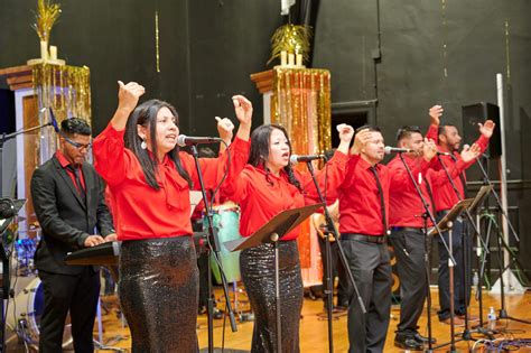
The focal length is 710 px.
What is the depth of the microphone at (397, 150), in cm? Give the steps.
Edge pixels: (384, 150), (414, 151)
Physical span parallel to the image plane ≈ 21.6 cm
Span in the image = sqrt((414 - 384)^2 + (151 - 150)^2) = 30 px
Depth = focal length * physical span / span in the image = 710 * 21.6 / 30 = 511.2 cm
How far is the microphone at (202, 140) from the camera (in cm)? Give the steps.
Edge pixels: (177, 140), (222, 140)
Physical span parallel to the image plane ≈ 21.6 cm
Span in the image = 222 - 177 = 45 px
Depth = focal length * physical span / span in the image = 710 * 21.6 / 45 = 340.8 cm
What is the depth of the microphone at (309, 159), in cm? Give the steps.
Edge pixels: (289, 159), (324, 159)
Physical span parallel to the image plane ≈ 20.8 cm
Span in the image = 324 - 289 = 35 px
Depth = focal length * physical span / span in the image = 710 * 20.8 / 35 = 421.9 cm
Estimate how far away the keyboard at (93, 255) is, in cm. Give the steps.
Edge pixels: (66, 256), (119, 253)
Physical span parallel to the image plane ≈ 29.0 cm
Span in the image = sqrt((119 - 66)^2 + (256 - 253)^2) = 53 px
Depth = focal length * physical span / span in the image = 710 * 29.0 / 53 = 388.5 cm
